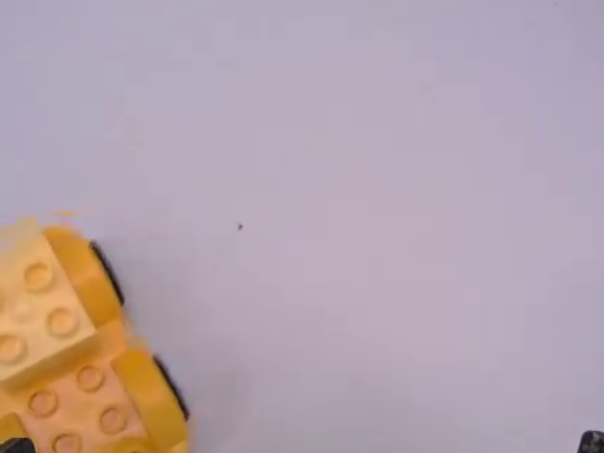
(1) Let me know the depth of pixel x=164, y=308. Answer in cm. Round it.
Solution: 21
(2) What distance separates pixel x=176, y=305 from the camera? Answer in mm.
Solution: 215
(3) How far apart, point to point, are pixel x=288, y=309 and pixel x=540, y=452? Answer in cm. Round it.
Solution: 13
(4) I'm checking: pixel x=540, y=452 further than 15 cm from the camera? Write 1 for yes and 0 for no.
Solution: 1
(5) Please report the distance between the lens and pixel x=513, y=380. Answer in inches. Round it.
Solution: 10
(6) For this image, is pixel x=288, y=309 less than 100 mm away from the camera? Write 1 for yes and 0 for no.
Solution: 0
